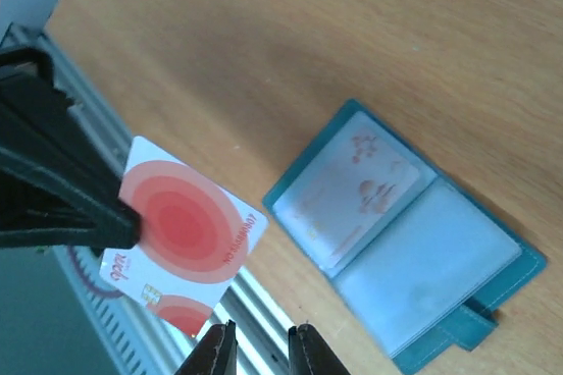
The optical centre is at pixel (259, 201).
Prompt: x, y, z in millimetres of the white credit card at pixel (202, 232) relative to the camera (x right, y down, z forward)?
Response: (-20, 11, 144)

